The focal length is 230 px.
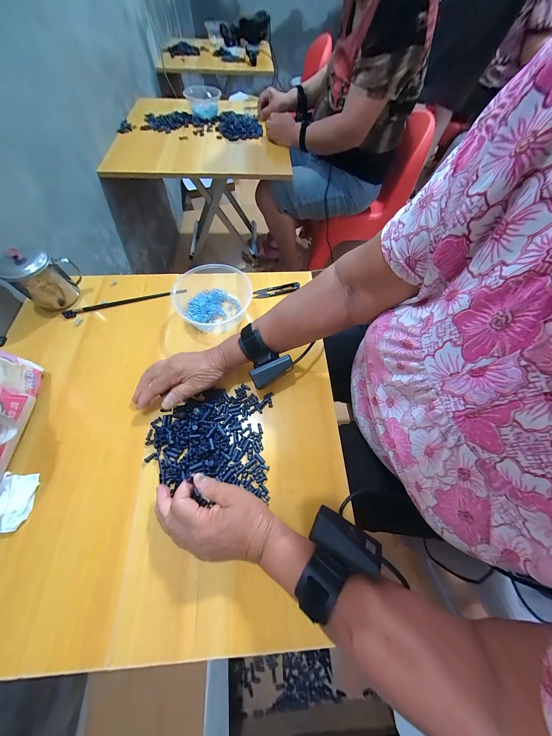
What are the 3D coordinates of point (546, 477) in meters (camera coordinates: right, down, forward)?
(0.172, 0.070, 0.148)

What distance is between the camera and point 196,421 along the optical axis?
358 millimetres

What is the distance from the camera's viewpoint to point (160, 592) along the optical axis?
27.5 centimetres

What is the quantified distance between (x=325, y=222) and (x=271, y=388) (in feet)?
2.810

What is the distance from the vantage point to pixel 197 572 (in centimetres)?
29.2

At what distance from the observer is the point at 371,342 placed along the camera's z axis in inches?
11.09

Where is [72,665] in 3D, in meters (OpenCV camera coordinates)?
(-0.219, 0.321, 0.249)

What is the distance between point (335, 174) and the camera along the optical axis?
0.842 meters

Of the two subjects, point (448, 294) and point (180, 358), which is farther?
point (180, 358)

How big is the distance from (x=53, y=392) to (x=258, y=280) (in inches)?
17.31

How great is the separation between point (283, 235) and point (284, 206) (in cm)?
19.4

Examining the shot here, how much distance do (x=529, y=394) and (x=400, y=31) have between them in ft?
3.089

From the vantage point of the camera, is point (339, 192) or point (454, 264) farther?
point (339, 192)

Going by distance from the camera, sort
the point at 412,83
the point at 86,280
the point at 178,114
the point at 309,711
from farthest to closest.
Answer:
the point at 178,114, the point at 412,83, the point at 309,711, the point at 86,280

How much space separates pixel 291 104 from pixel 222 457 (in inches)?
49.71

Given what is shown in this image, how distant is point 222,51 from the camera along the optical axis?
1142 millimetres

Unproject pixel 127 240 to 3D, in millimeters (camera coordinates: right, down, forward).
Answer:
(-534, -457, 830)

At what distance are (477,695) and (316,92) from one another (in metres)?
1.456

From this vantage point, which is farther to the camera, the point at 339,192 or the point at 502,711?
the point at 339,192

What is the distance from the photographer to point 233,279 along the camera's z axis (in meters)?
0.515

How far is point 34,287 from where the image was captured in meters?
0.427

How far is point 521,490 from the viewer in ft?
0.535

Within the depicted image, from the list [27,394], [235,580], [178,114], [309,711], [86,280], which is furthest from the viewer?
[178,114]
